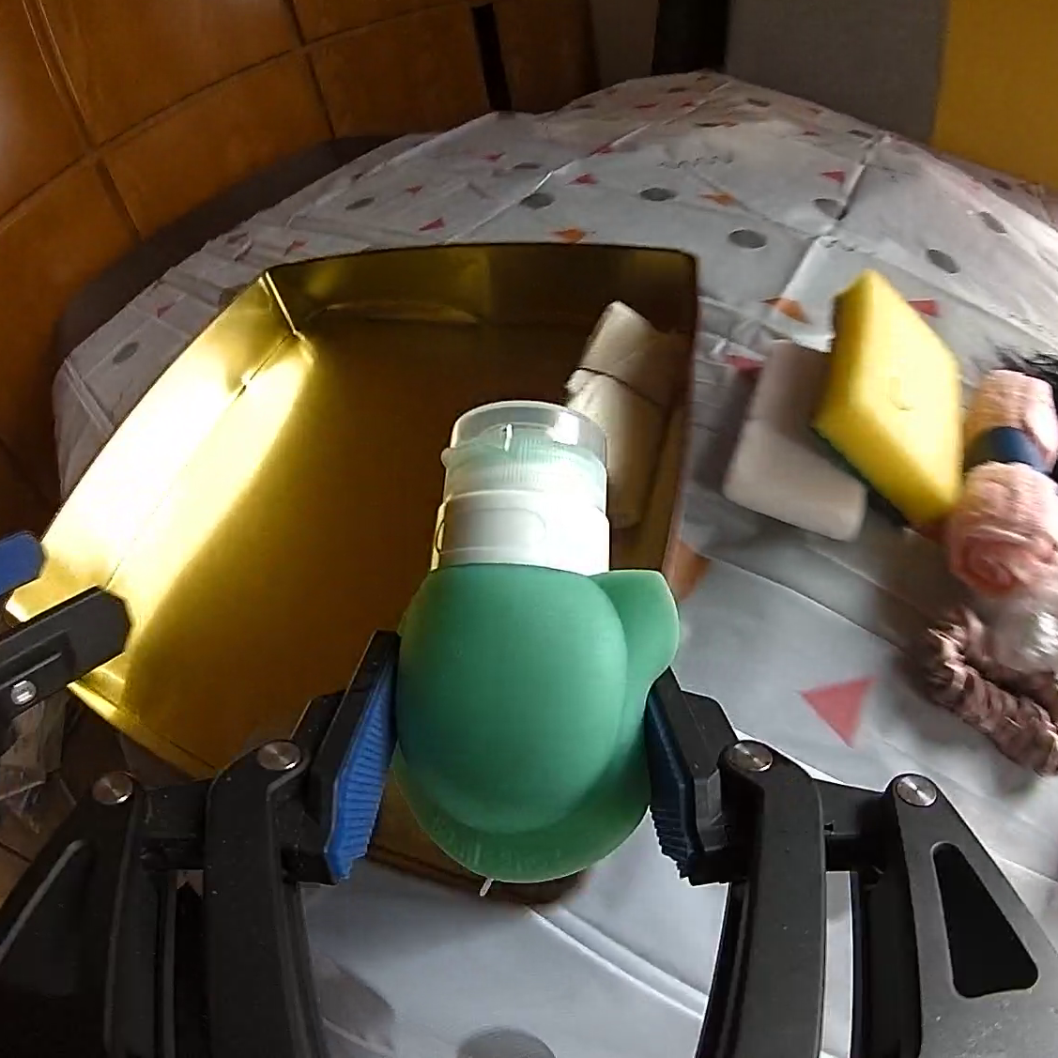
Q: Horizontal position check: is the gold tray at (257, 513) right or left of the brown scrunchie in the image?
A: left
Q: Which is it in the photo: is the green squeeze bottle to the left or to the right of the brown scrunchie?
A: left
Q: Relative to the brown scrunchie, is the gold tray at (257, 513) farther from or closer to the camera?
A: farther
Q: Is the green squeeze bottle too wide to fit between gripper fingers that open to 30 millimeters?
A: yes
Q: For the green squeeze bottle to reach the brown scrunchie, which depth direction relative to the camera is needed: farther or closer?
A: farther
